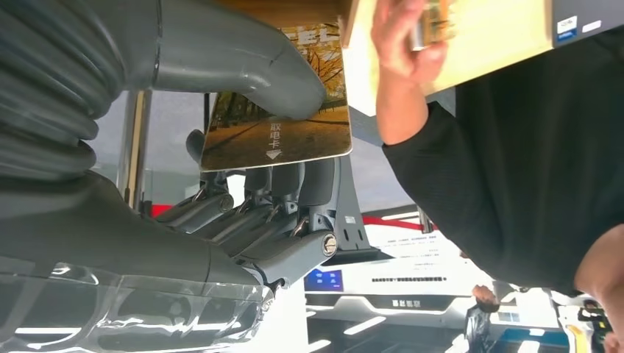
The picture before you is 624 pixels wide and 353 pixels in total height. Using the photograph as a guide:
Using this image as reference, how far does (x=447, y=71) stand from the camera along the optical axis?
485 millimetres

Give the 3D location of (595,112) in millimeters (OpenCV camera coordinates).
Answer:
(448, -108, 493)

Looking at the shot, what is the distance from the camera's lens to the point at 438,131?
0.517 m

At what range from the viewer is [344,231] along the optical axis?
134.9cm

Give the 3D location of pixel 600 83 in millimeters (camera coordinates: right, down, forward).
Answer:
(460, -155, 499)

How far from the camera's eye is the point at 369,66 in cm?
46.5

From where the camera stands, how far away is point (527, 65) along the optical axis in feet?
1.797

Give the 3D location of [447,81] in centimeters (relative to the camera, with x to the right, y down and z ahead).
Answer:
(22.0, -16.0, 51.0)

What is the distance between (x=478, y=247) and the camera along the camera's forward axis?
552 millimetres

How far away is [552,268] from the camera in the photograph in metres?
0.517

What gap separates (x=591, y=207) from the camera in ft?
1.586

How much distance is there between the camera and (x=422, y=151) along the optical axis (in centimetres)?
52.6
